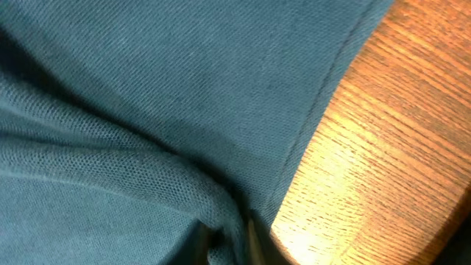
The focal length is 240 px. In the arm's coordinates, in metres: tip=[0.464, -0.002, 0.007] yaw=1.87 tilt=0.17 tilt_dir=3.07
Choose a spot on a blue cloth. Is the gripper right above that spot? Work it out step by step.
Blue cloth: pixel (165, 93)
Going straight down, the gripper lands at: (232, 219)
Offset right in the image ≈ -0.025 m
Offset up in the image ≈ 0.048 m
Image right, in the arm's axes = (cos(yaw), sin(yaw)) = (cos(1.87), sin(1.87)) = (-0.295, 0.956)
Image up, in the arm's axes = (-sin(yaw), cos(yaw)) = (-0.956, -0.295)
Move = offset right × image right + offset up × image up = -0.025 × (-0.295, 0.956) + 0.048 × (-0.956, -0.295) = (-0.039, -0.038) m
New position = tip + move = (0.464, -0.002) + (-0.039, -0.038) = (0.425, -0.040) m
Length of the move = √((-0.039)² + (-0.038)²) = 0.054 m
Lined up (within 0.02 m)? 0.054 ≥ 0.02, so no
